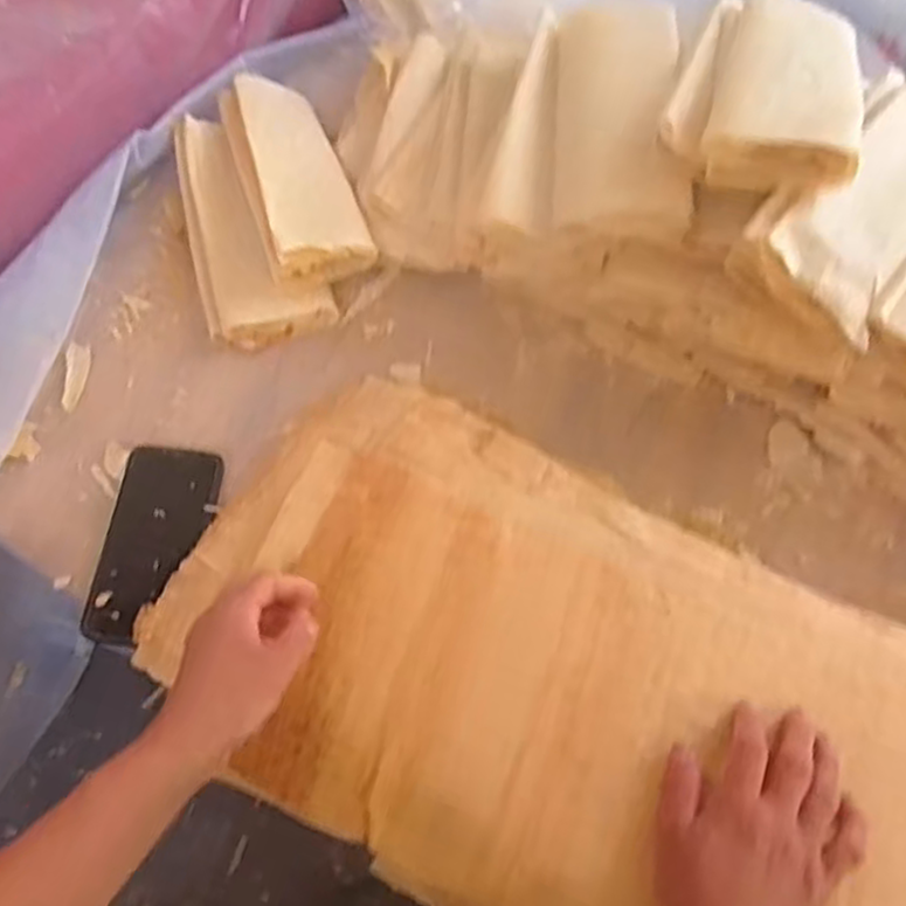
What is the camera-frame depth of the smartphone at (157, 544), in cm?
64.8
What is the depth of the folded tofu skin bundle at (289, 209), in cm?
80.1
